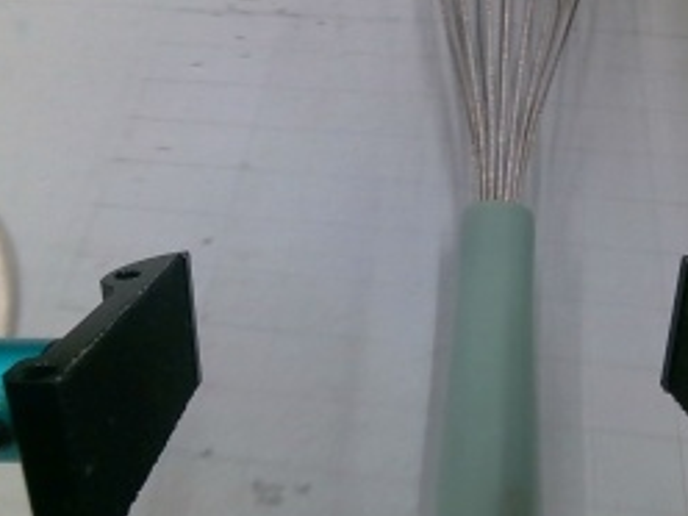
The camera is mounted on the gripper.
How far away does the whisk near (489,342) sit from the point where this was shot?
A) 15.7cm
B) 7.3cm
A) 15.7cm
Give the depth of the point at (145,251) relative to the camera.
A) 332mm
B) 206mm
B) 206mm
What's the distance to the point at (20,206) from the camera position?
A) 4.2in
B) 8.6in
B) 8.6in
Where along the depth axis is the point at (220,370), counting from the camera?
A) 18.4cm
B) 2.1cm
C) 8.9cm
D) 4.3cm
A) 18.4cm
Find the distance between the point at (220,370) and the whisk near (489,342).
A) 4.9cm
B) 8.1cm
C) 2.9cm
B) 8.1cm
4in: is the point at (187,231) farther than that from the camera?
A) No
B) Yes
B) Yes
